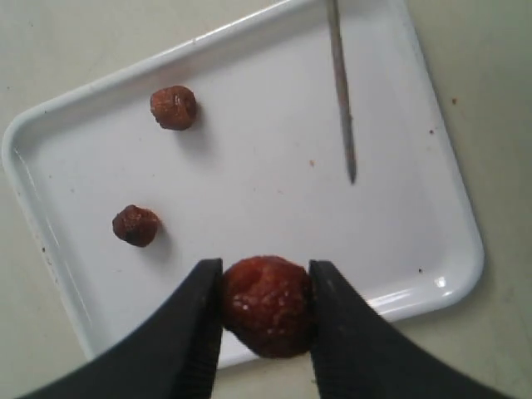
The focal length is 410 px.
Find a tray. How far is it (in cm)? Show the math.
Location: (415, 207)
Opposite edges: (43, 256), (446, 128)
Span in the image = sqrt((446 - 43)**2 + (256 - 128)**2) = 423 px
Real span ~ 26.2 cm
Depth = focal length * real span / span in the image = 410 * 26.2 / 423 = 25.4 cm
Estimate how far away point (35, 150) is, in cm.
26.6
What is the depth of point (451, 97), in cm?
22.9
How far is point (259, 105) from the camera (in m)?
0.243
